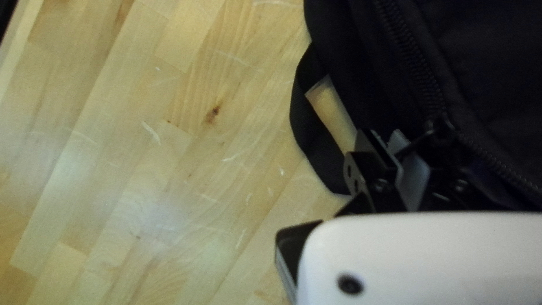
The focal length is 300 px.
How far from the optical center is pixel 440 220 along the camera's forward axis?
79 millimetres

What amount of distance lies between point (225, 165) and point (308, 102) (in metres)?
0.083

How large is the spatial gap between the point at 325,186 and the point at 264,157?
0.185 ft

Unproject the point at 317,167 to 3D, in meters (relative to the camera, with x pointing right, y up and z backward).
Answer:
(0.041, -0.017, -0.240)

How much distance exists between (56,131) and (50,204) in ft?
0.207

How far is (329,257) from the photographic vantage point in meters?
0.070

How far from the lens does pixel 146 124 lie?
0.771 feet

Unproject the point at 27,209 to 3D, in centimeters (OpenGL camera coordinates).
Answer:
(-20.2, -5.3, -25.0)

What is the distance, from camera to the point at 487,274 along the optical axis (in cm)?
6.5

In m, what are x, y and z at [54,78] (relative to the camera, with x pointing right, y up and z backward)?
(-0.163, 0.053, -0.228)

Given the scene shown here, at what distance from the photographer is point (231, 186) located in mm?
246

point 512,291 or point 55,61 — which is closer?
point 512,291

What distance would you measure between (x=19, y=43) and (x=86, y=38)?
51 mm

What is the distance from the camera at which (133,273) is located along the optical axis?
263mm

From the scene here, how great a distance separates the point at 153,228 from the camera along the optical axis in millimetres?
254

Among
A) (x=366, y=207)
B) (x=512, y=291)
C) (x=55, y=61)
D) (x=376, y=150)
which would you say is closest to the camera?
(x=512, y=291)

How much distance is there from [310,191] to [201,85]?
12.2 centimetres

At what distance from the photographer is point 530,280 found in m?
0.064

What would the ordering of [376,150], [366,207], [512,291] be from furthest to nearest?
1. [376,150]
2. [366,207]
3. [512,291]

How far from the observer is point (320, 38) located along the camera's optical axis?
21.0 centimetres

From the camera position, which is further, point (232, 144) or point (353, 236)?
point (232, 144)

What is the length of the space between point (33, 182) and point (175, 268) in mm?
138
